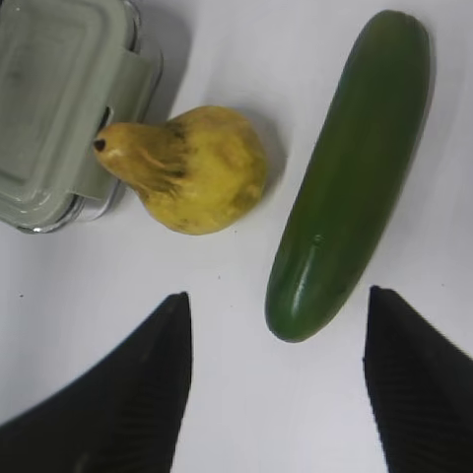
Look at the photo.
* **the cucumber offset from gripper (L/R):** right by 3.5 cm
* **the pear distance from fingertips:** 13.4 cm
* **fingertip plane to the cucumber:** 11.8 cm
